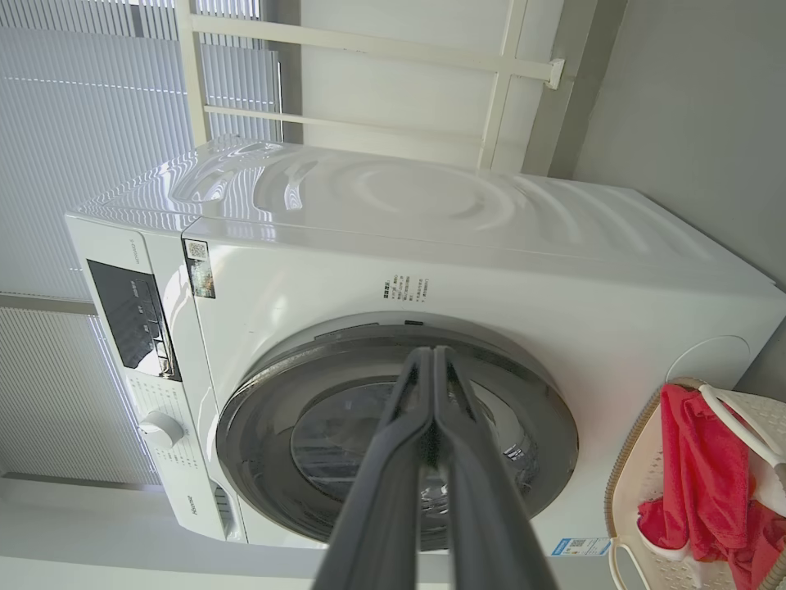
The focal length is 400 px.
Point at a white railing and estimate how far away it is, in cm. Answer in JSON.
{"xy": [503, 64], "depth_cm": 102.3}
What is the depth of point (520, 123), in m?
1.15
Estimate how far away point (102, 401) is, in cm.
172.5
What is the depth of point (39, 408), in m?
1.74
